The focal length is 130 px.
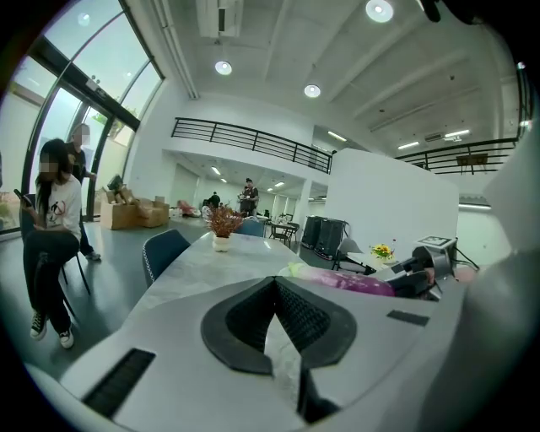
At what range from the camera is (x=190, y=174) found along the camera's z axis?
617.8 centimetres

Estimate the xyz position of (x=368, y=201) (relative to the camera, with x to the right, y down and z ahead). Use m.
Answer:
(2.506, -0.358, 2.860)

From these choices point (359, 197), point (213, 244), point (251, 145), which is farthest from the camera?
point (251, 145)

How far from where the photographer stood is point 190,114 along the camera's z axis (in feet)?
11.59

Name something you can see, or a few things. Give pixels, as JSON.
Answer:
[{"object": "eggplant", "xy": [354, 282]}]

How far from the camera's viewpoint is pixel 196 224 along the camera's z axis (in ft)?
15.52

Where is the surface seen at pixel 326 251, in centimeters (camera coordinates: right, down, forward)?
(139.4, 95.5, 308.3)

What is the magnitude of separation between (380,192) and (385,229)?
0.92m

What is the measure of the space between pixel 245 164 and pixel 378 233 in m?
4.34

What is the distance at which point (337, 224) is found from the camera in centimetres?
307.8

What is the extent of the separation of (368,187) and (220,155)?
454.7 cm

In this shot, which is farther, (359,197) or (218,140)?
(218,140)

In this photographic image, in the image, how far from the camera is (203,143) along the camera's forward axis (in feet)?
12.09

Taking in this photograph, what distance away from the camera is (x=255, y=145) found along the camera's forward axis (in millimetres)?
4155

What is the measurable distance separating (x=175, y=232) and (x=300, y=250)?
3454 millimetres

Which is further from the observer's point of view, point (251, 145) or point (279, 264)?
point (251, 145)

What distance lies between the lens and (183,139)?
11.504ft

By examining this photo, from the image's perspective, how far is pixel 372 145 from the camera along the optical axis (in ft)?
16.73
